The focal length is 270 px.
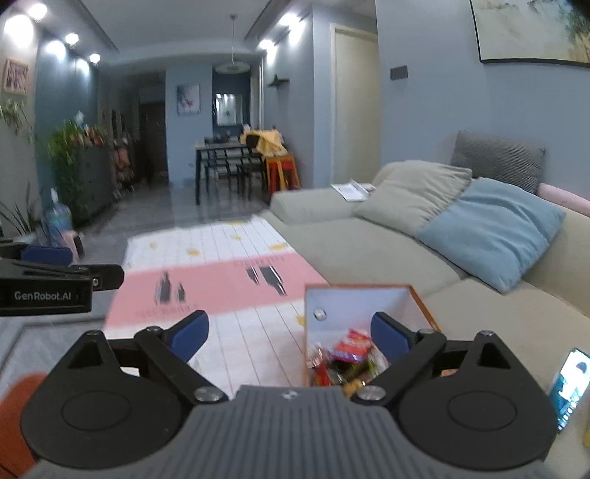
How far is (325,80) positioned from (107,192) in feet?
10.441

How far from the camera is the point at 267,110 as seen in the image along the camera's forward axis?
3908mm

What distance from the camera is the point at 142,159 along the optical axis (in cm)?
484.8

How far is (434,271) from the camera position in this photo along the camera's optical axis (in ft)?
2.488

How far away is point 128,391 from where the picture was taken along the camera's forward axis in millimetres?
51

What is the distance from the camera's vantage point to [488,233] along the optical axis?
688mm

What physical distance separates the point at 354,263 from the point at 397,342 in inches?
29.56

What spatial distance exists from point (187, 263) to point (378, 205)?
0.814m

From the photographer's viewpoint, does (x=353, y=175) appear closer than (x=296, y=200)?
No

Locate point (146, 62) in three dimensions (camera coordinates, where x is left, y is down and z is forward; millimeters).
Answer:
(2293, -3003, 3280)

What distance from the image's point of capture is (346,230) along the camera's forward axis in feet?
3.627

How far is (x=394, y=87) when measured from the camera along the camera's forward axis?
1.511 m

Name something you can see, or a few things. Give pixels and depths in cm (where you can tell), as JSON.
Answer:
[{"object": "phone", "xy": [568, 387]}, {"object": "orange cardboard box", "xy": [420, 306], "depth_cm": 44.3}, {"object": "beige sofa", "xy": [369, 243], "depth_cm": 97.1}, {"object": "blue cushion", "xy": [490, 228], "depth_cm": 69.7}, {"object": "dining table", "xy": [226, 146], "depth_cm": 326.7}]

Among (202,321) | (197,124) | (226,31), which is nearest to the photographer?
(202,321)

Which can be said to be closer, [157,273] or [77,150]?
[157,273]

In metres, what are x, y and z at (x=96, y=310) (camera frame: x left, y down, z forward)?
(1.041, 0.334, 1.212)

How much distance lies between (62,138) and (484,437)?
3.257m

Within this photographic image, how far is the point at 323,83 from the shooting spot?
240.3cm
